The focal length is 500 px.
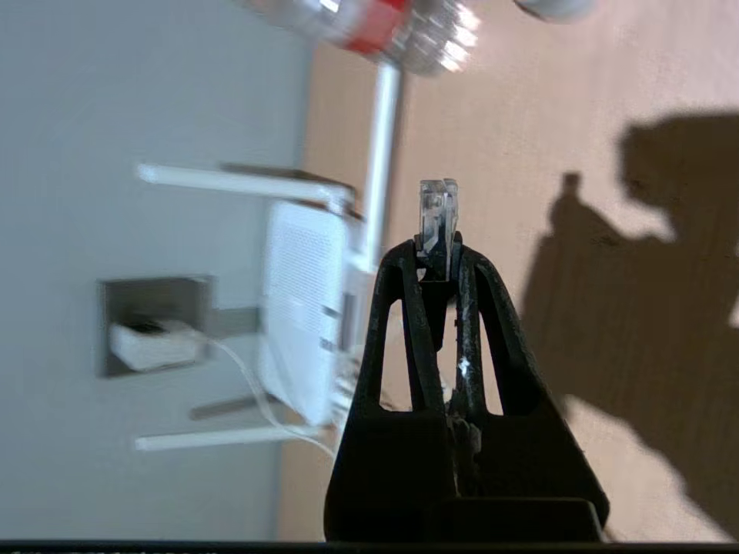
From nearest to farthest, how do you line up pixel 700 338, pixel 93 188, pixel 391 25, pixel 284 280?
pixel 700 338, pixel 391 25, pixel 93 188, pixel 284 280

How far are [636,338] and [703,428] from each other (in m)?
0.061

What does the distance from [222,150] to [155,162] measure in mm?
66

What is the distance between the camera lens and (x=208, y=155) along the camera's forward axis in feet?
1.592

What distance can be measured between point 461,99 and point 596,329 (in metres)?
0.201

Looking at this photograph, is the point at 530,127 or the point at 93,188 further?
the point at 93,188

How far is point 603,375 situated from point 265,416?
1.332ft

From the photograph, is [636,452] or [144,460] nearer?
[636,452]

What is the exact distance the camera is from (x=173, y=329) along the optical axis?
0.469 m

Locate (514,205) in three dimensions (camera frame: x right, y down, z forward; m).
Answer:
(0.104, -0.051, 0.354)

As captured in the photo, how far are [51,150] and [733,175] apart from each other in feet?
1.532

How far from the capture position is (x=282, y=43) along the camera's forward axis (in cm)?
51.0

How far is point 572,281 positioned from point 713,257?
0.083m

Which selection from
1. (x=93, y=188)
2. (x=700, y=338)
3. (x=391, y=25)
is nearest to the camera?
(x=700, y=338)

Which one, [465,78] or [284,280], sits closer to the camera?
[465,78]

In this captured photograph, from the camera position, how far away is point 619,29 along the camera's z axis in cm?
29.2

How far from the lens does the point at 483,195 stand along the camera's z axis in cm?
37.3

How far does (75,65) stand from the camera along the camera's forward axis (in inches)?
15.59

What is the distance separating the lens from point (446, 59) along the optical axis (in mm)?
389

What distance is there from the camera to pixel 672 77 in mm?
271

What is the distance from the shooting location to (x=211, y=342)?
531 millimetres

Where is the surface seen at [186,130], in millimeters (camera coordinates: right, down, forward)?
(-169, -135, 465)

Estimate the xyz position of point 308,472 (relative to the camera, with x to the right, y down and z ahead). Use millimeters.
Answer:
(-72, 230, 584)
